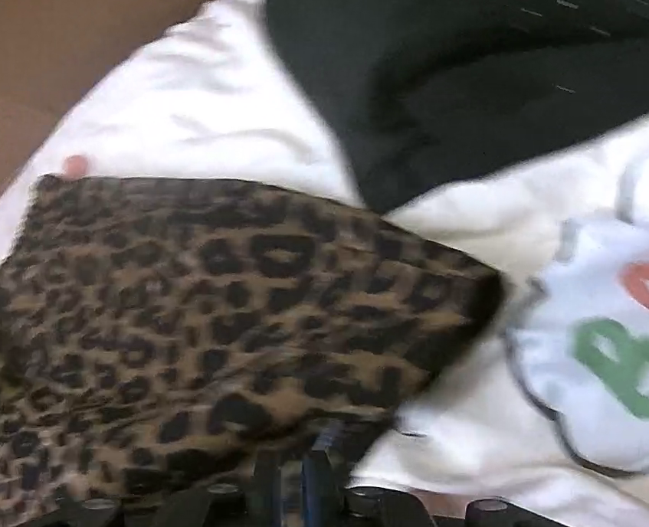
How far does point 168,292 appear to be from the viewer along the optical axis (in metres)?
0.319

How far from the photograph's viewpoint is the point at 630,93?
9.20 inches

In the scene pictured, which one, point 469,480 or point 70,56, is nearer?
point 469,480

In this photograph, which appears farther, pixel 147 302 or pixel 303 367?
pixel 147 302

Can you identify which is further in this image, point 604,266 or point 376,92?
point 376,92

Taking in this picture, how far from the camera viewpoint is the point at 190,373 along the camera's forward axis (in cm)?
29.1

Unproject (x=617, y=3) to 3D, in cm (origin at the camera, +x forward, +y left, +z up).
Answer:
(23.0, -14.2, 13.0)

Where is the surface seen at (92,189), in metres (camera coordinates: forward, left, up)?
(0.407, 0.175, 0.059)

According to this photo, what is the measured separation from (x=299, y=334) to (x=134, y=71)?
32.2 centimetres

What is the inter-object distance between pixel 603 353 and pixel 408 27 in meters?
0.186

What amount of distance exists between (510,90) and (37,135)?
46.0 centimetres

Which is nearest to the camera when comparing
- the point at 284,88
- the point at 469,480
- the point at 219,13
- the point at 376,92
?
the point at 469,480

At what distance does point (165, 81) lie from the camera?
43.1 cm

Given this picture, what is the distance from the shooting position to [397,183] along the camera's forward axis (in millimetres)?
287

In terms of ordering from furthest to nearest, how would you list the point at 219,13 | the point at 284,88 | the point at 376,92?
1. the point at 219,13
2. the point at 284,88
3. the point at 376,92

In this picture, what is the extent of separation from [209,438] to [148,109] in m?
0.295

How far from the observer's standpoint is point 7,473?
0.320 m

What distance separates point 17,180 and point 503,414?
52.3 centimetres

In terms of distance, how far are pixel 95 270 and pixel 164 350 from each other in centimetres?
9.3

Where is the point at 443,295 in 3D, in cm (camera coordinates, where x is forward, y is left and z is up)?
(22.1, -4.7, -1.2)

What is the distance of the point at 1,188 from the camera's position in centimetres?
55.8

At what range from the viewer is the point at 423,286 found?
227 mm

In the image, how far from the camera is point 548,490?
0.194m
